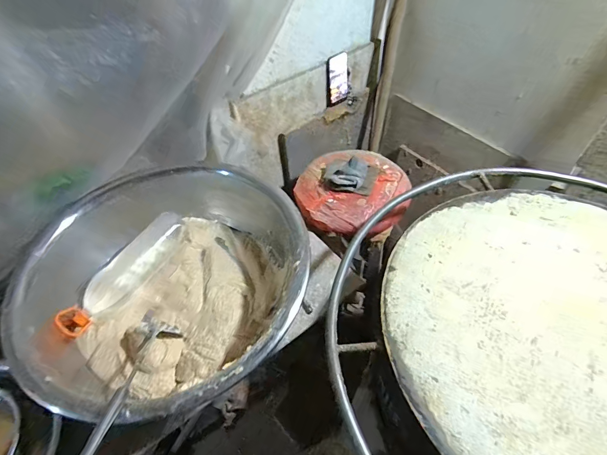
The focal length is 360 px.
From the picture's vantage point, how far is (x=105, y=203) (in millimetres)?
871

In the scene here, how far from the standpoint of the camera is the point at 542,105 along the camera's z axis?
0.955 metres

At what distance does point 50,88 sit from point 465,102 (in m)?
1.117

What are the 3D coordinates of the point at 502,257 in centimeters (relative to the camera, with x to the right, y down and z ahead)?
(37.4, 5.6, 67.5)

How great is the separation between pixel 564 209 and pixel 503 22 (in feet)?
1.867

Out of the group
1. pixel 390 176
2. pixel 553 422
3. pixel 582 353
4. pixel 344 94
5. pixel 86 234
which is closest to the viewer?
pixel 553 422

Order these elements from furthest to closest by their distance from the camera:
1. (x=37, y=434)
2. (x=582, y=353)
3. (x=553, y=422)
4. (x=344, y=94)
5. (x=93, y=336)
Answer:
(x=344, y=94) → (x=93, y=336) → (x=37, y=434) → (x=582, y=353) → (x=553, y=422)

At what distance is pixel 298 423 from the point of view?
1233 millimetres

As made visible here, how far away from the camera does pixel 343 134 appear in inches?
51.83

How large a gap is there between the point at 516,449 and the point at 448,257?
12.29 inches

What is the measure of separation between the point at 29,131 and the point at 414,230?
2.835 feet

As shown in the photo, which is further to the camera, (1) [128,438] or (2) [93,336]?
(2) [93,336]

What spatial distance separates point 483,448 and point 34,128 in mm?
1034

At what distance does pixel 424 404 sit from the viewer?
0.518 meters

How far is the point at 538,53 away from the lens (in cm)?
93.8

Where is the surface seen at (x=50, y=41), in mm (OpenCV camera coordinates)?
(-483, -356, 672)

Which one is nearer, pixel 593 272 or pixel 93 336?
pixel 593 272

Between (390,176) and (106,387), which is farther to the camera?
(390,176)

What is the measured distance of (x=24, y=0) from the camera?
2.119 feet

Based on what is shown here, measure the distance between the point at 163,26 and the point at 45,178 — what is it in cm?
45.8

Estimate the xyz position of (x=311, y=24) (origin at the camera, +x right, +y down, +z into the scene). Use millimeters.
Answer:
(22, -585, 1025)

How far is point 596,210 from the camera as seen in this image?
2.459 feet

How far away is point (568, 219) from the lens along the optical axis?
73.4 centimetres
